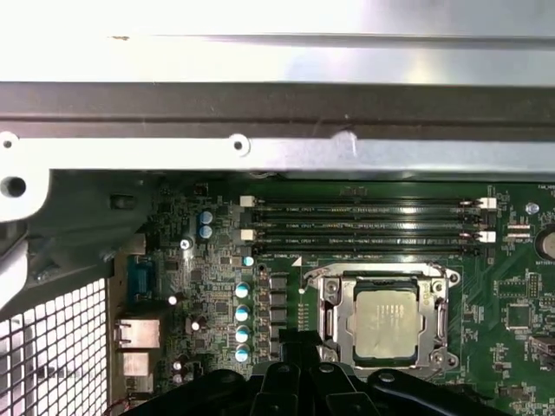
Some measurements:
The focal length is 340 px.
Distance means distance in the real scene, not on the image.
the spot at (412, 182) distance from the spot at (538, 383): 16.0 cm
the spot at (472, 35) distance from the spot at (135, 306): 29.2 cm
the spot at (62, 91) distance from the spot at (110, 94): 1.1 cm
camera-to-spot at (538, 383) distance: 22.7 cm
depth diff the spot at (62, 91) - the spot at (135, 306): -13.8 cm
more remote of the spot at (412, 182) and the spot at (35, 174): The spot at (412, 182)
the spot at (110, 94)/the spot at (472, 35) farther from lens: The spot at (472, 35)
